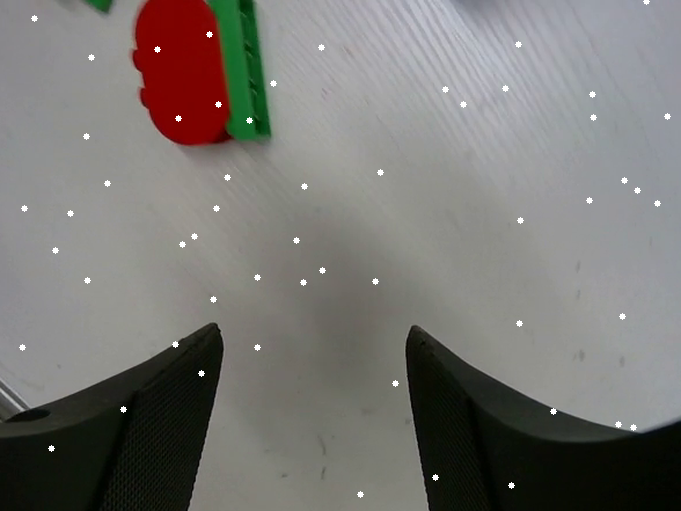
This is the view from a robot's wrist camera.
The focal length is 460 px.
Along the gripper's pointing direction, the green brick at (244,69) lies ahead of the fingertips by eleven centimetres.
